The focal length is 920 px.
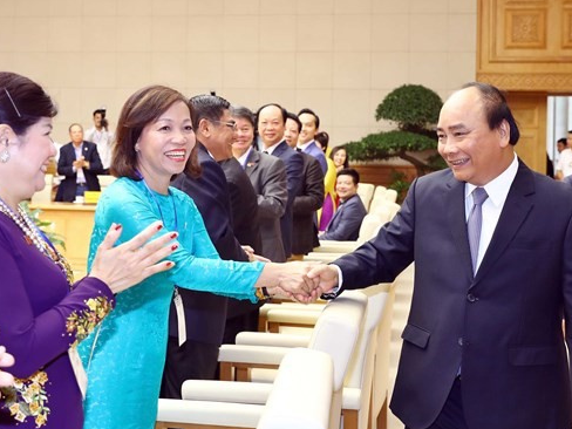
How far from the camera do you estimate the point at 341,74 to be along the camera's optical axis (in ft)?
47.6

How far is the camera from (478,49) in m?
14.1

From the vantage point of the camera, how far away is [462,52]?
1415 centimetres

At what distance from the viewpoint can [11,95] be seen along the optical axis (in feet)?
6.64

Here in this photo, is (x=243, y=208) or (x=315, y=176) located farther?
(x=315, y=176)

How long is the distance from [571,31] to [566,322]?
12211 millimetres

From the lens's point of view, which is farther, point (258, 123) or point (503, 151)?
point (258, 123)

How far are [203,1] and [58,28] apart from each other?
8.08 ft

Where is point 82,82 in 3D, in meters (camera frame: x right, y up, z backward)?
(-3.33, 2.16, -15.17)

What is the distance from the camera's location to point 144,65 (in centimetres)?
1502

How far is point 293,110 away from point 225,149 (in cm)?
1091

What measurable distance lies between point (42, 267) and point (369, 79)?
41.9 ft

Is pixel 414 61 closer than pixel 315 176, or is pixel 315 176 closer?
pixel 315 176

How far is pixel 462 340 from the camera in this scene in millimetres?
2434

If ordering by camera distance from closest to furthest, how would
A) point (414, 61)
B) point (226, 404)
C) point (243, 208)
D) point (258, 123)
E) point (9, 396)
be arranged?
point (9, 396)
point (226, 404)
point (243, 208)
point (258, 123)
point (414, 61)

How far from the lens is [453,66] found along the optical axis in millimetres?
14190

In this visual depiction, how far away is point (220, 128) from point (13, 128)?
1987 mm

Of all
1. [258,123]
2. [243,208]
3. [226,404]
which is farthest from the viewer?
[258,123]

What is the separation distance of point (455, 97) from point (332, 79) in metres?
12.1

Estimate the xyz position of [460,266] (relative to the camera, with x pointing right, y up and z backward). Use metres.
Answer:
(0.47, -0.14, -2.47)

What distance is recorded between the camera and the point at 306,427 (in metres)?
1.31

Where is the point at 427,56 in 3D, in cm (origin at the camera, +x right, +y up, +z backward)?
(219, 244, -1425)

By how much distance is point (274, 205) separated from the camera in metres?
5.26
